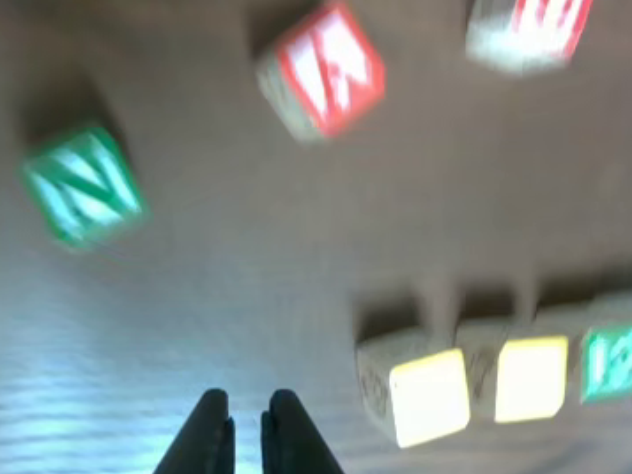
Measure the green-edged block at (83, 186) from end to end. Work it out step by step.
Actual size ~ 3.4 cm
Edges: (60, 140), (108, 236)
Apparent size = sqrt((108 - 60)**2 + (236 - 140)**2) = 107 px
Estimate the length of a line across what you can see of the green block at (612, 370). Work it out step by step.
Actual size ~ 2.9 cm
Edges: (612, 329), (612, 397)
Apparent size = 397 - 329 = 68 px
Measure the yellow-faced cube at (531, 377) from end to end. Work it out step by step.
Actual size ~ 3.2 cm
Edges: (529, 420), (533, 338)
Apparent size = sqrt((533 - 529)**2 + (420 - 338)**2) = 82 px
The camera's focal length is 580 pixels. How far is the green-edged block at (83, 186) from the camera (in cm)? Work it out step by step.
Depth = focal length * actual size / apparent size = 580 * 3.4 / 107 = 18.4 cm
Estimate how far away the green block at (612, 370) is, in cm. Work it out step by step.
Depth = focal length * actual size / apparent size = 580 * 2.9 / 68 = 24.7 cm
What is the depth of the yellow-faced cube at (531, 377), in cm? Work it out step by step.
Depth = focal length * actual size / apparent size = 580 * 3.2 / 82 = 22.6 cm
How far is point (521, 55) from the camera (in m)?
0.232
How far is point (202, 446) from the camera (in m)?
0.074
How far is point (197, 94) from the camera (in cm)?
21.6
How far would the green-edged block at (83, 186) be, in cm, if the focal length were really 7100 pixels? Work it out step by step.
Depth = focal length * actual size / apparent size = 7100 * 3.4 / 107 = 225.6 cm
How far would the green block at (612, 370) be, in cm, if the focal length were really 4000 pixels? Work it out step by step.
Depth = focal length * actual size / apparent size = 4000 * 2.9 / 68 = 170.6 cm
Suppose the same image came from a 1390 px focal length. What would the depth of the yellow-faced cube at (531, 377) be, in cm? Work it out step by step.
Depth = focal length * actual size / apparent size = 1390 * 3.2 / 82 = 54.2 cm
